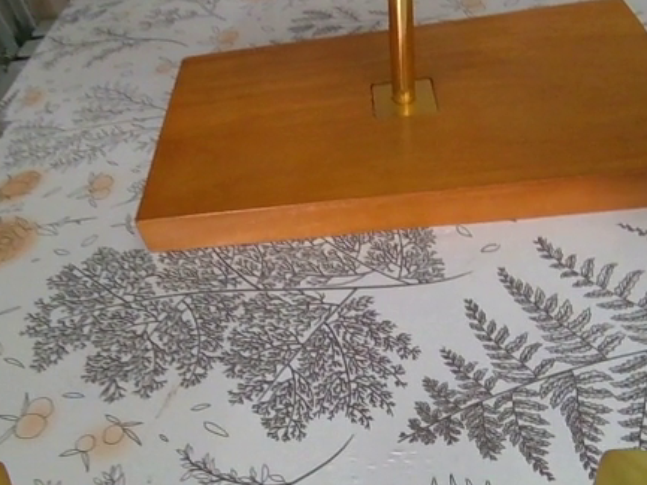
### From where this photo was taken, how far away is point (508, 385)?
Roughly 0.173 m.

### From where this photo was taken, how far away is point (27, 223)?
Roughly 0.255 m.

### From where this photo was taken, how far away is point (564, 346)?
Roughly 0.179 m.

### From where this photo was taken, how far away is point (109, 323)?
Roughly 0.208 m.

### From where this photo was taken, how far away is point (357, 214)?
Roughly 0.215 m.

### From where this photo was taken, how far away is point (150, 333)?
Roughly 0.203 m.

